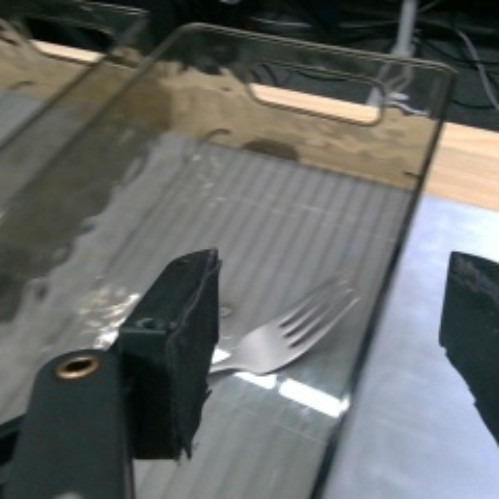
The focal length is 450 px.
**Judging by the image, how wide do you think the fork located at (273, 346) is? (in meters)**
0.023 m

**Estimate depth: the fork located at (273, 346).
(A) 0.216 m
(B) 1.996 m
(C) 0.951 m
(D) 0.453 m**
(A) 0.216 m

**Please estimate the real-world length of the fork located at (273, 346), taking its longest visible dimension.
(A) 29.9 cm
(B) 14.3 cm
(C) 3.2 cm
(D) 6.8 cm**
(D) 6.8 cm

